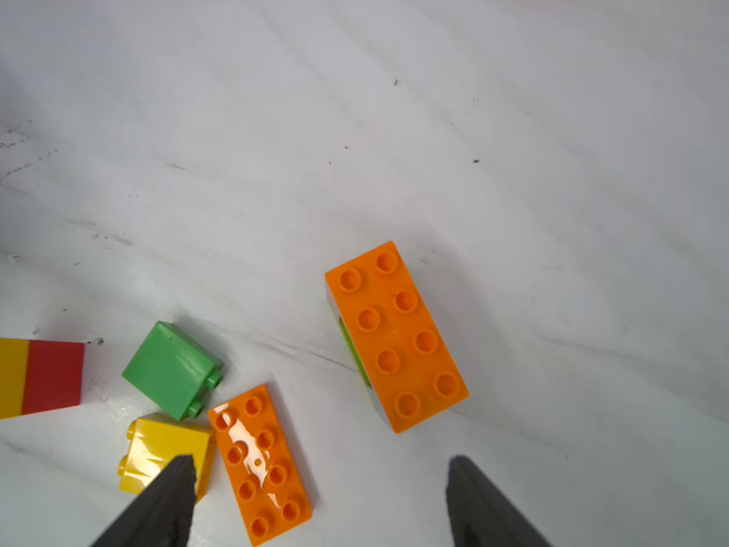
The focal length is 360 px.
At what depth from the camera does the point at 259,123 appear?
0.22 m

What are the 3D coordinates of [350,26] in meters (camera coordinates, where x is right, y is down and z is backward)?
(-0.010, -0.151, -0.240)

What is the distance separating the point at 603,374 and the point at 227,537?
208 mm

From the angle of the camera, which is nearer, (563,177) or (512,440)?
(512,440)

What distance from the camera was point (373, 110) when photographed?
22.8 cm

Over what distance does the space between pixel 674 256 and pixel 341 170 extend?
7.50 inches

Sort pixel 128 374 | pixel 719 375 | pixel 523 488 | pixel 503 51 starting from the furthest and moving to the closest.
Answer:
pixel 503 51, pixel 719 375, pixel 523 488, pixel 128 374

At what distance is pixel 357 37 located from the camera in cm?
23.8

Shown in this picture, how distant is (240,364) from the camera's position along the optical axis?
18.8 cm

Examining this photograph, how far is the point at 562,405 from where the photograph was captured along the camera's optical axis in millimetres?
199

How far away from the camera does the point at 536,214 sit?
0.22 m

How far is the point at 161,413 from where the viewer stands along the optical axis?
180mm

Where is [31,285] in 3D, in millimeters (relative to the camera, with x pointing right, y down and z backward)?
(-195, 7, -187)

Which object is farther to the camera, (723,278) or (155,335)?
(723,278)

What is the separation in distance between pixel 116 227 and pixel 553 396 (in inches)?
10.22

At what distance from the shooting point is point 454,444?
7.48 inches

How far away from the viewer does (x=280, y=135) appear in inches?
8.63

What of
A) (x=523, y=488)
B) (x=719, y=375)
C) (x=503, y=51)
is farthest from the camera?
(x=503, y=51)

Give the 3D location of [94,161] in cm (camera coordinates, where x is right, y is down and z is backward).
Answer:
(-16.9, -6.5, -20.6)

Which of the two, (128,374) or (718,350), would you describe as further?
(718,350)

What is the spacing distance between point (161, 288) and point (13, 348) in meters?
0.07

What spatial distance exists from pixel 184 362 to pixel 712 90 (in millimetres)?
341

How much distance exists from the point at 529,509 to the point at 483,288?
104 mm
